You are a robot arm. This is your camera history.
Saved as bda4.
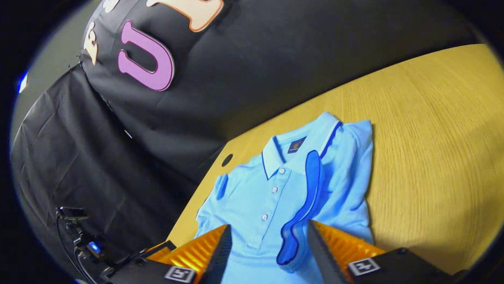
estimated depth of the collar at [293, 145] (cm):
32
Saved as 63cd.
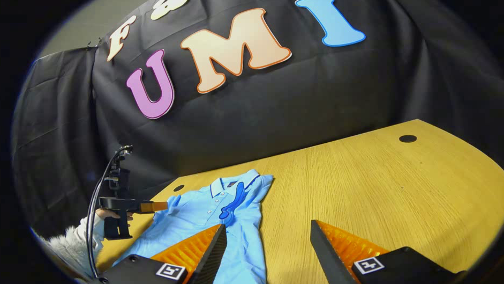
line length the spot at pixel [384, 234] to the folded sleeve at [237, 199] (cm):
31
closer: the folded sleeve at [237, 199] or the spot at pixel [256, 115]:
folded sleeve at [237, 199]
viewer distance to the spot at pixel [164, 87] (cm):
62
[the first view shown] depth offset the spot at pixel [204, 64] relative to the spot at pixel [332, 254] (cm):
34
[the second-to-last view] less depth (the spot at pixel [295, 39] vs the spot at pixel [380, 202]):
spot at pixel [380, 202]
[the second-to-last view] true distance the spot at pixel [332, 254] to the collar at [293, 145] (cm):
26
